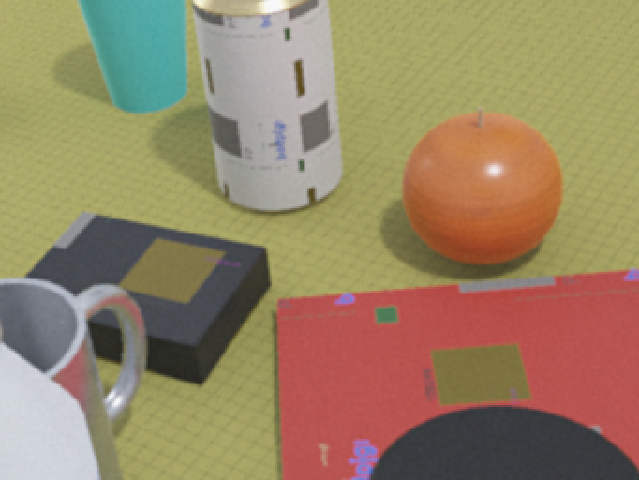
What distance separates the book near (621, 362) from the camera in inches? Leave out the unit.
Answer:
22.5
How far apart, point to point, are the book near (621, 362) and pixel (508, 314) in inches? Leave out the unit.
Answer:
2.1
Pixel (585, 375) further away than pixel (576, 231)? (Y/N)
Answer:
N
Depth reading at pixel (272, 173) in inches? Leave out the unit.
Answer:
26.6
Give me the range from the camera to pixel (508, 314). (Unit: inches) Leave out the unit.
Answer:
23.6
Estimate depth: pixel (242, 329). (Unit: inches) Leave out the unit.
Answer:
24.5
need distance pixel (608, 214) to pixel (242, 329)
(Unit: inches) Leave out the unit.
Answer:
7.5
